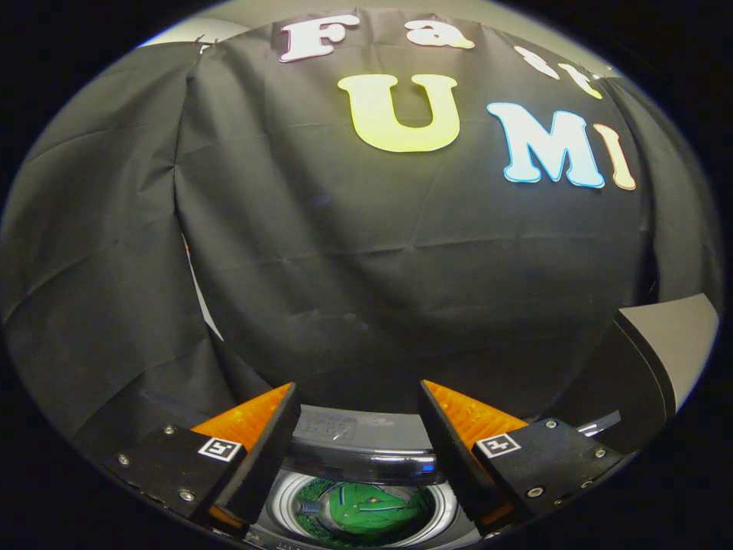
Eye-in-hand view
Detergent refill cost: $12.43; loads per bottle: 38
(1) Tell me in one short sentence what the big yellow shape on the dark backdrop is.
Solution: It is a cutout of the letter U.
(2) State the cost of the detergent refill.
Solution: $12.43
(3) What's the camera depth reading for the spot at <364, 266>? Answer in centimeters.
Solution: 62.8
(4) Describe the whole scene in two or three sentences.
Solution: A fisheye view shows a gripper with two black and orange fingers in front of a round, metal-rimmed opening with green material inside. Behind it hangs a wrinkled black cloth decorated with colorful cutout letters. Some pale surfaces show around the edges of the cloth.
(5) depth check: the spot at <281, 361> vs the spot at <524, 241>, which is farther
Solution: spot at <281, 361>
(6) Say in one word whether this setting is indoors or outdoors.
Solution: Indoors
